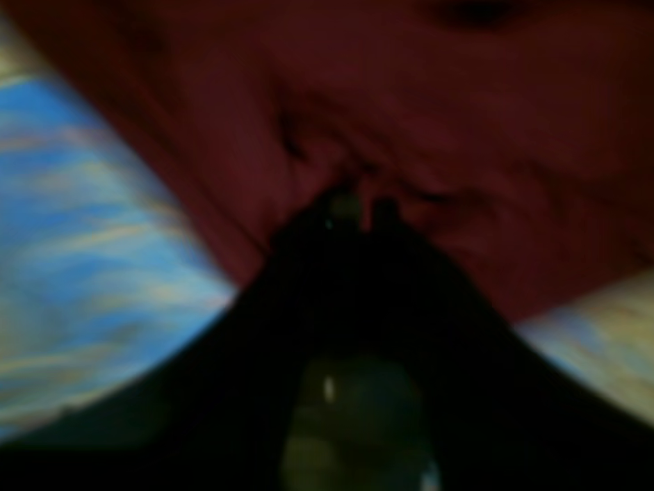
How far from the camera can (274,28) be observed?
0.345 feet

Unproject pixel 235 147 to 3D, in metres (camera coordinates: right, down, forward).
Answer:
(-0.025, -0.027, 0.109)

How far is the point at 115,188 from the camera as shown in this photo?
0.119m

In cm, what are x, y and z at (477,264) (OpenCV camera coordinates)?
(4.8, 0.6, 11.7)

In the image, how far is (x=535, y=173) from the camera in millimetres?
115

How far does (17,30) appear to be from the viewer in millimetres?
110

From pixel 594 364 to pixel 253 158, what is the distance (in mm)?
146

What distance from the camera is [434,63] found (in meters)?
0.108

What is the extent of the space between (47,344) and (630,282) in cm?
20.1

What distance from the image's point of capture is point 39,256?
12.2cm

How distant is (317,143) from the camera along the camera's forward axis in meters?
0.109

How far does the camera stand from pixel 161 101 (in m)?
0.108

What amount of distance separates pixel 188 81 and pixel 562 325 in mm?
148

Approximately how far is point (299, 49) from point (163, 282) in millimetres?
81

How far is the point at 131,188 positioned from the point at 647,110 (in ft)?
0.538

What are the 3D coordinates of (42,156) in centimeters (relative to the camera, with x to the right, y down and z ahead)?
(-8.2, -2.6, 11.7)

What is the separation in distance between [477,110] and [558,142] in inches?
1.14

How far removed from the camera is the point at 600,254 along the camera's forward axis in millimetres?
120
